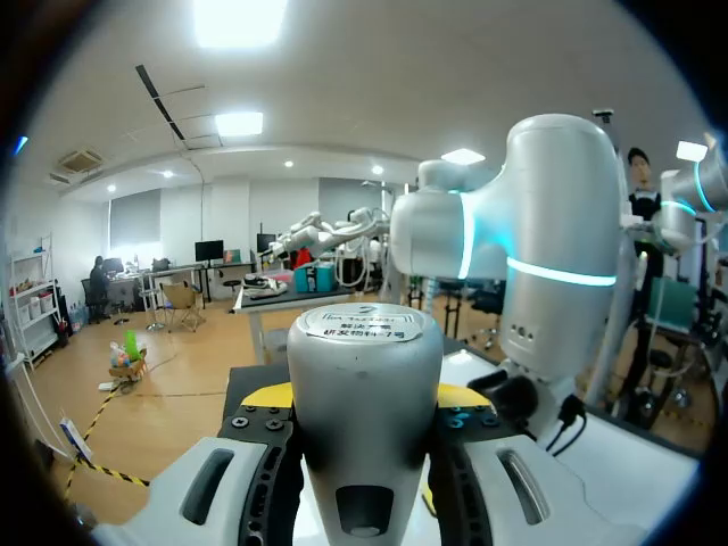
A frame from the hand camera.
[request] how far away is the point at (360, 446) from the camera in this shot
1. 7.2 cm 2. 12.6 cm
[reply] 1. 7.2 cm
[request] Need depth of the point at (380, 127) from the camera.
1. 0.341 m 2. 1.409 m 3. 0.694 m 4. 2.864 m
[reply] 4. 2.864 m
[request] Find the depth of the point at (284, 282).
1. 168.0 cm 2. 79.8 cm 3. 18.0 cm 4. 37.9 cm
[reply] 1. 168.0 cm
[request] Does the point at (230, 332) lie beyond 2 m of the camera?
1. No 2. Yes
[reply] 2. Yes
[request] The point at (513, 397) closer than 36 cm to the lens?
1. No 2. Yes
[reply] 2. Yes
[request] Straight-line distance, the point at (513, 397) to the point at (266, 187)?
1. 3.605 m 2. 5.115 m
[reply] 2. 5.115 m
